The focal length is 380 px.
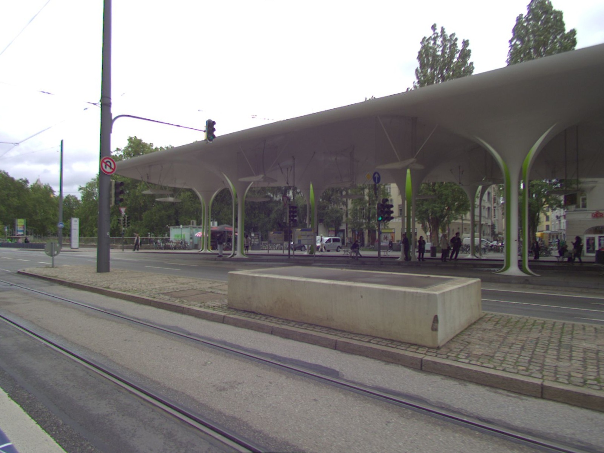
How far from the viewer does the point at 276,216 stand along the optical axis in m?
64.1

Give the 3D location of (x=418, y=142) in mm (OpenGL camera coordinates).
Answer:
(6442, 4542, -21647)

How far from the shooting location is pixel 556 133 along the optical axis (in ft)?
50.6

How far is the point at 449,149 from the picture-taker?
884 inches

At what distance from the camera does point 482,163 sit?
2871 centimetres

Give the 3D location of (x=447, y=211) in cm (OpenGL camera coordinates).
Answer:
(1741, 177, -4708)

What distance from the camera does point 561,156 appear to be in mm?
29189

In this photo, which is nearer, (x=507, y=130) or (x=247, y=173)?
(x=507, y=130)

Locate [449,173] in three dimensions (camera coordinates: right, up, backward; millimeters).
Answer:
(11593, 4076, -30974)

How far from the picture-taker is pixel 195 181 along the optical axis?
33.1 m

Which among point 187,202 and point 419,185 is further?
point 187,202

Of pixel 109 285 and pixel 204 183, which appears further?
pixel 204 183

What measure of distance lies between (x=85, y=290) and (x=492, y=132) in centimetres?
1542

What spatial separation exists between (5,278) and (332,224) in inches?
1946

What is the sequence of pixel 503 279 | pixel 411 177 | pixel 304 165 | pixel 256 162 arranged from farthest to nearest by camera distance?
pixel 304 165, pixel 411 177, pixel 256 162, pixel 503 279

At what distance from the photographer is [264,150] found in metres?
22.9

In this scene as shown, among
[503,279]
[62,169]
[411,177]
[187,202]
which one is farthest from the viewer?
[187,202]

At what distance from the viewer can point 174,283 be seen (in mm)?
9801

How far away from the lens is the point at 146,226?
3050 inches

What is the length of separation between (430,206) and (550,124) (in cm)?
3295

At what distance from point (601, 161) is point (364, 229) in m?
30.1

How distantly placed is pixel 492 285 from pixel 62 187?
141 feet

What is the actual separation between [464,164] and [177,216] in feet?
189
